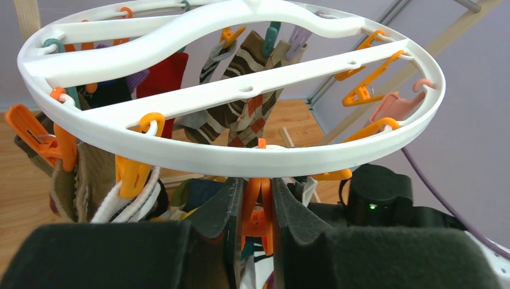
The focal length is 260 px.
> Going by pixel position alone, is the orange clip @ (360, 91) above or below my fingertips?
above
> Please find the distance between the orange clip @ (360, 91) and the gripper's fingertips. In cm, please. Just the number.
14.9
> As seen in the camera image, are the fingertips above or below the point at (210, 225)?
above
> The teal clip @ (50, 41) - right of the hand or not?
no
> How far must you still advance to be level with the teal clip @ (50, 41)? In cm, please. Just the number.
6.9
